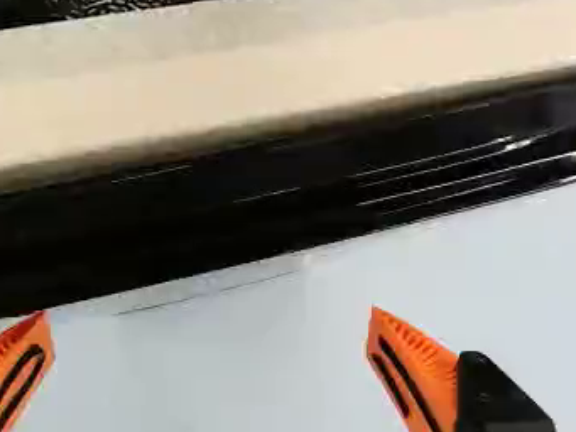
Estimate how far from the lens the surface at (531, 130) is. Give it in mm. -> 179 millimeters
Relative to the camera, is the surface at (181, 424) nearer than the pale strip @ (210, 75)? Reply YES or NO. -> NO
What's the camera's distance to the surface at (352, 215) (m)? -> 0.162 meters
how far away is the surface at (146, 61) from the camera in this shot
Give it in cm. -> 13.7 centimeters
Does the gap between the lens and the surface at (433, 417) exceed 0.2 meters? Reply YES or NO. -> NO
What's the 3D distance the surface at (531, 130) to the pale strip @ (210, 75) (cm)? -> 12.6 centimeters
